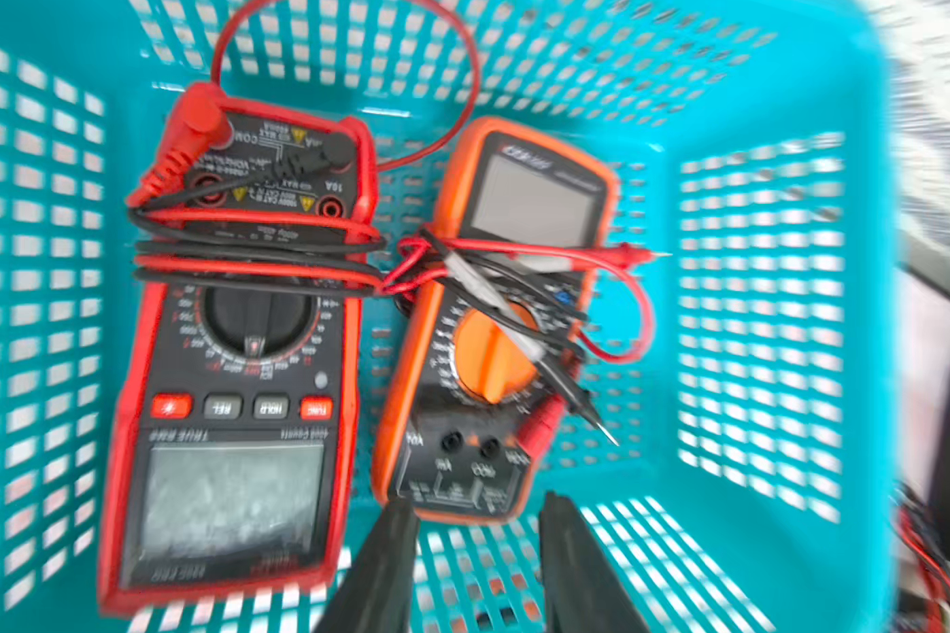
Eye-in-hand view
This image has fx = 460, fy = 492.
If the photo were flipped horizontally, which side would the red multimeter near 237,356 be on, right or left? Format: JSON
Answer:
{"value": "right"}
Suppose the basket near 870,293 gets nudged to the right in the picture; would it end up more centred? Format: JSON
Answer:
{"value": "no"}
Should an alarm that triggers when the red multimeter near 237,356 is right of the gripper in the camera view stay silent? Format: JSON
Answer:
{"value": "yes"}
